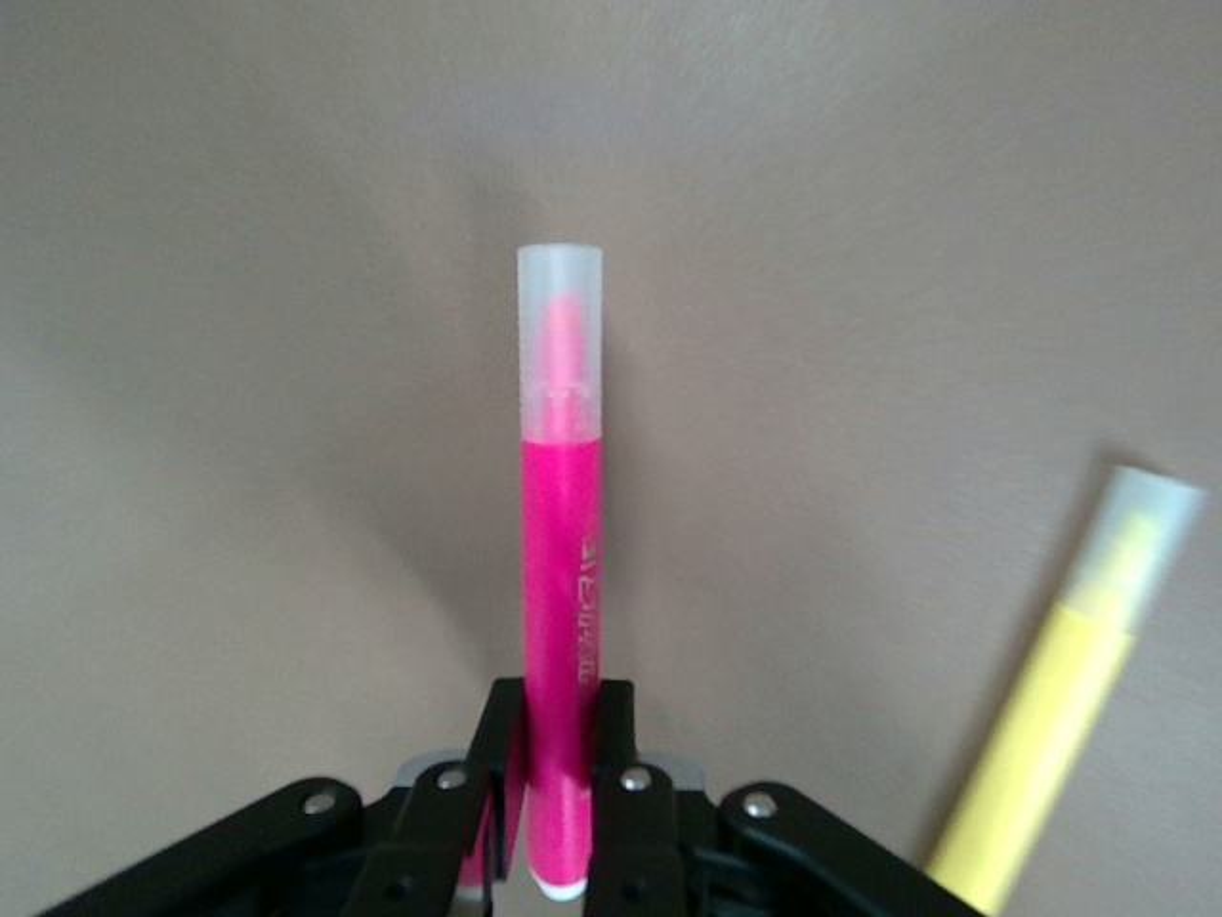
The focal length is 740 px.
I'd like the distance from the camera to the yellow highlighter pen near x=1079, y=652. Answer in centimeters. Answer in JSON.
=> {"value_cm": 16.3}
